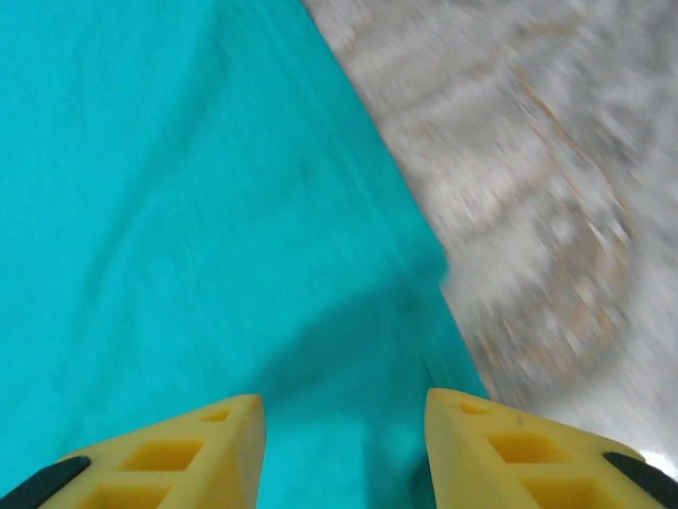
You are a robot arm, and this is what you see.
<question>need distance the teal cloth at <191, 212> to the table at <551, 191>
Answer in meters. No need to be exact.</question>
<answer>0.16 meters</answer>
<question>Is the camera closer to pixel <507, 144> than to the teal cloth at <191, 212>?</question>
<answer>yes</answer>
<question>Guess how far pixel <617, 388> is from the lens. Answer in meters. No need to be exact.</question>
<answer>0.16 meters</answer>
